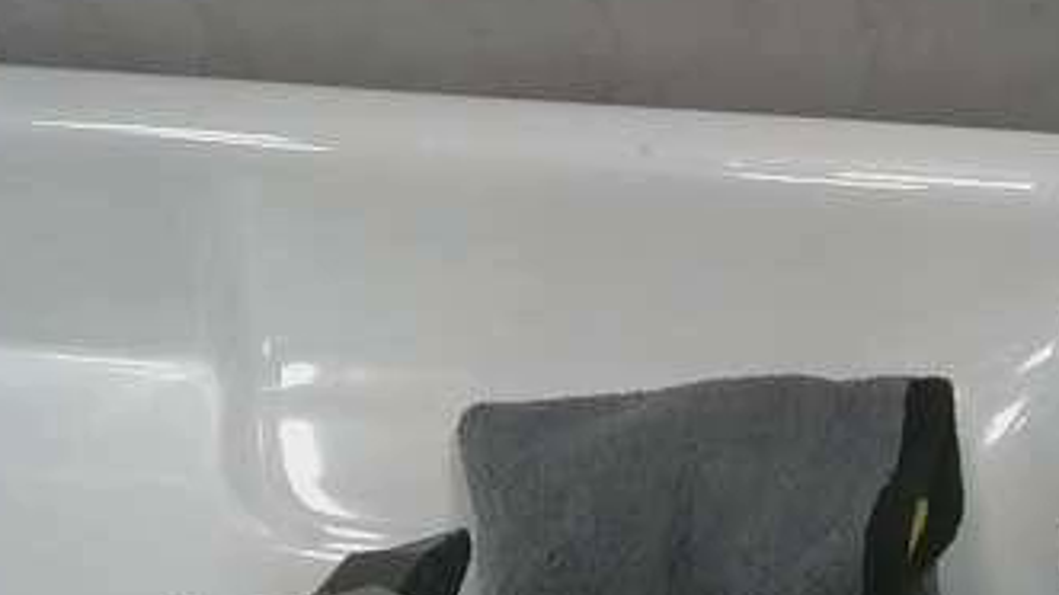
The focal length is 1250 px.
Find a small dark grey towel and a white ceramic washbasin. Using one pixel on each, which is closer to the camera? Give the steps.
Small dark grey towel: at (756, 516), depth ≈ 22.9 cm
White ceramic washbasin: at (78, 353), depth ≈ 30.8 cm
Compare the depths: 22.9 < 30.8
Closer to the camera: small dark grey towel
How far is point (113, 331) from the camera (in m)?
0.306
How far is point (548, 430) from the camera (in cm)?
26.1
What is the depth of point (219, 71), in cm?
30.0
